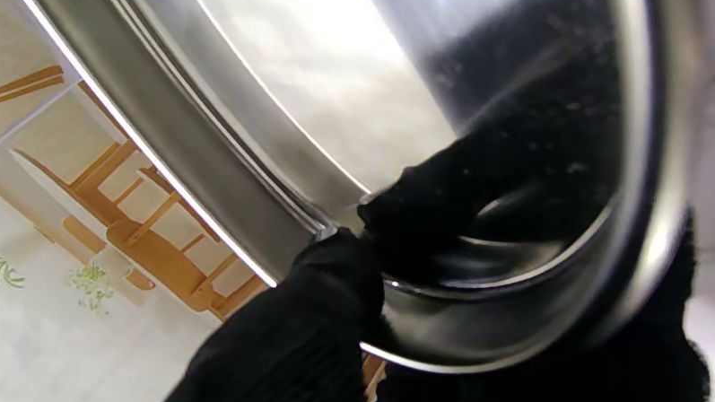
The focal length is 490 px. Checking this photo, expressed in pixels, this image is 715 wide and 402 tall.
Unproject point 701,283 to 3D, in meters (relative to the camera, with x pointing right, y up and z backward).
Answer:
(0.098, -0.023, -0.132)

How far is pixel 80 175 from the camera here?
0.73 m

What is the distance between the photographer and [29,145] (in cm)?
71.2

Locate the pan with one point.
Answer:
(399,68)

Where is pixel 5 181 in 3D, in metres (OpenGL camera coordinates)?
(-0.462, 0.024, -0.677)

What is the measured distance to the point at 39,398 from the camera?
597 millimetres

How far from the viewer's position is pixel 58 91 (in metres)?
0.74

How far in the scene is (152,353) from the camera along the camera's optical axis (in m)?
0.66

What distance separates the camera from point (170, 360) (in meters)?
0.67

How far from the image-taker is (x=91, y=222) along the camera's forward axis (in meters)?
0.71

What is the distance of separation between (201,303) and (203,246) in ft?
0.29

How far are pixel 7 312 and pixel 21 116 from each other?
0.28m

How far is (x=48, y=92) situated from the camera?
0.74 meters
